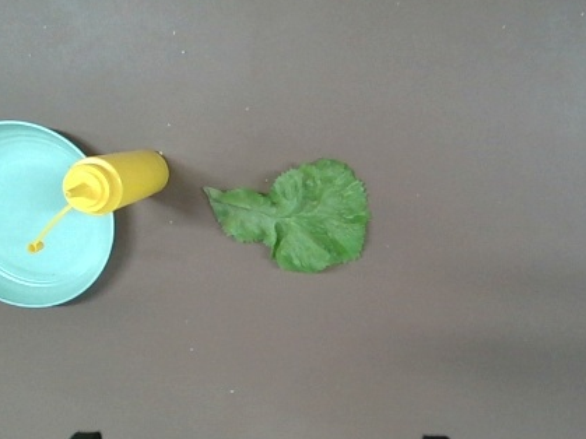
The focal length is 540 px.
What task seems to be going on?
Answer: Arranging food items on a table
What is the depth value of the lettuce @ 297,213 (centimetres)? Answer in JSON.
Answer: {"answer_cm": 55.7}
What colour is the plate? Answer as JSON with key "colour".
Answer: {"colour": "turquoise"}
Tell me if the spot at 253,178 is beyond 20 cm from the camera. Answer in JSON.
Answer: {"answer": true}
Not the pixel distance, the real one: how far is the spot at 253,178 from the lettuce @ 297,213 (centimetres)? Answer in JSON.
Answer: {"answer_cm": 5.8}
camera distance: the spot at 319,0 less than the spot at 58,373? Answer in JSON.
Answer: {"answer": true}
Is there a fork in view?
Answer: No, there isn't
